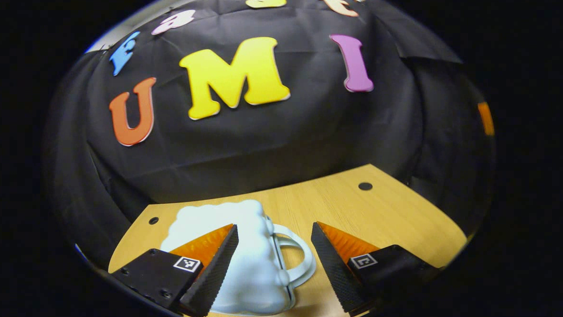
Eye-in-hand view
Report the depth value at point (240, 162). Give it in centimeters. About 51.4 cm.
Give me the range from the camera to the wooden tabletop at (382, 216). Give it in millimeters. It's about 319 mm away.
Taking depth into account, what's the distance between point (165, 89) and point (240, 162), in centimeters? Approximately 43.3 cm.
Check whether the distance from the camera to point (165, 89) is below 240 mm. No.
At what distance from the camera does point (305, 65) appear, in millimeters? Maybe 430 mm.
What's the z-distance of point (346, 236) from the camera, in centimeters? 10.3 cm or so.
